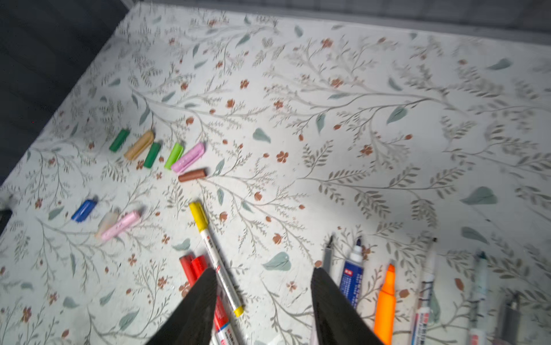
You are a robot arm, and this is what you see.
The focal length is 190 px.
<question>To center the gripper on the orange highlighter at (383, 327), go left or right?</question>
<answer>Right</answer>
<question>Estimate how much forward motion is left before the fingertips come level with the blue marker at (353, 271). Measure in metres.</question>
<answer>~0.067 metres</answer>
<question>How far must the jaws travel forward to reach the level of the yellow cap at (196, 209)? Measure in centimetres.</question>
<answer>~14.9 centimetres</answer>
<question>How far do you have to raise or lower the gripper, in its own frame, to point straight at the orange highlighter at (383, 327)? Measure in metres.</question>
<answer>Down by 0.115 metres</answer>
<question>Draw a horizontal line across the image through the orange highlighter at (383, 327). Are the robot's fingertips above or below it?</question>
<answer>Above</answer>
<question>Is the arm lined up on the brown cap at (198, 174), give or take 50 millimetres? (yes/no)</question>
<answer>No</answer>
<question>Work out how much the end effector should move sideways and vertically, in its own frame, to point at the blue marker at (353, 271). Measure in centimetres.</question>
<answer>Right by 9.0 centimetres, then down by 8.7 centimetres</answer>
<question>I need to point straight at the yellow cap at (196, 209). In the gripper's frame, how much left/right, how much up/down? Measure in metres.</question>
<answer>Left by 0.091 metres, then down by 0.076 metres</answer>
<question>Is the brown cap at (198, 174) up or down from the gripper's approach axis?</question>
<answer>Down</answer>
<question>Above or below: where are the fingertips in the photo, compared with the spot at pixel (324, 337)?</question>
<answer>Above</answer>
